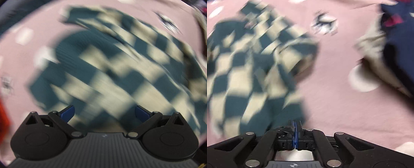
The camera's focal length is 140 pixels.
1. Say the depth of pixel (x=255, y=154). Give it in inches. Leave out the unit.
2.3
2. Estimate depth: the pink bedsheet at (x=331, y=98). Give it in inches. Leave out the unit.
10.5
3. How far off is pixel (x=332, y=15) from whoever took this picture in inches? Leave out the unit.
14.8
